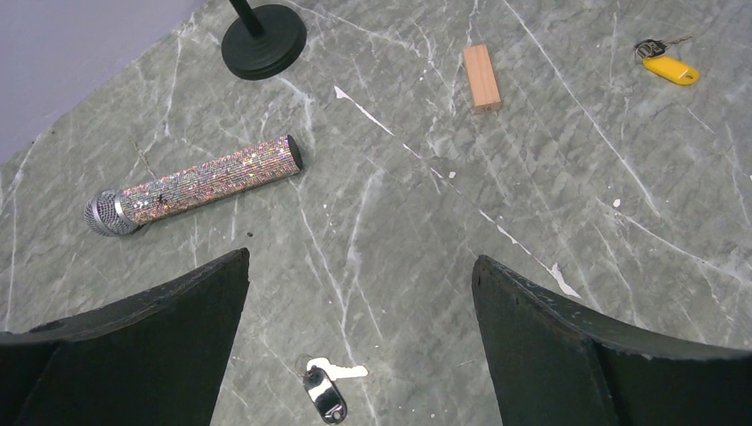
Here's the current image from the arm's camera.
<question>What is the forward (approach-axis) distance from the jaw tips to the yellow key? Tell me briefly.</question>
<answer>Around 25.6 cm to go.</answer>
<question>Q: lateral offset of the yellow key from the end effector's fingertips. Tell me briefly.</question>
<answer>Best guess: 27.7 cm right.</answer>
